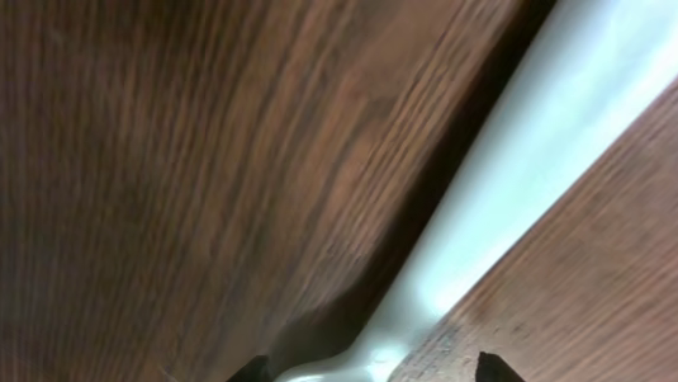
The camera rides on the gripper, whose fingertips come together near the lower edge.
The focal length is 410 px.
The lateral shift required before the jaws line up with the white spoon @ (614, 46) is 3.7 cm to the right.
